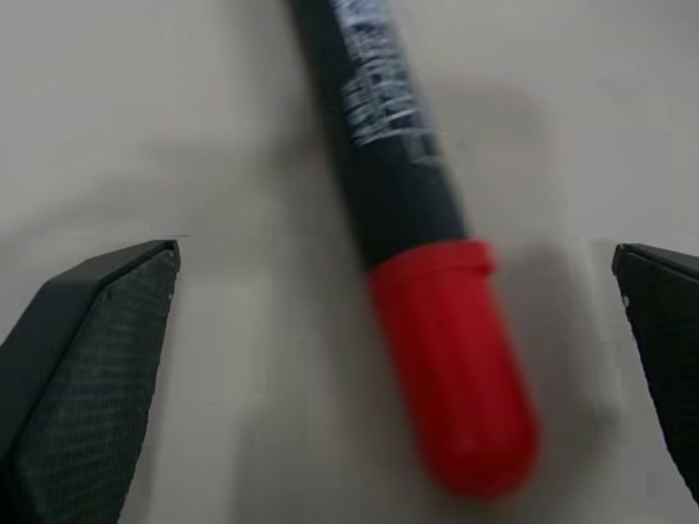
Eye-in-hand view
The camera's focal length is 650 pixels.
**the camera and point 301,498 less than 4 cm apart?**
no

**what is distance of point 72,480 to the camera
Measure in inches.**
about 2.7 in

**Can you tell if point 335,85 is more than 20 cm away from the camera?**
no

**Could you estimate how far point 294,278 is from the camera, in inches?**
about 4.2 in

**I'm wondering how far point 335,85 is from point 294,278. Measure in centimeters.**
about 3.3 cm

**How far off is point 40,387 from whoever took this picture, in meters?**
about 0.063 m

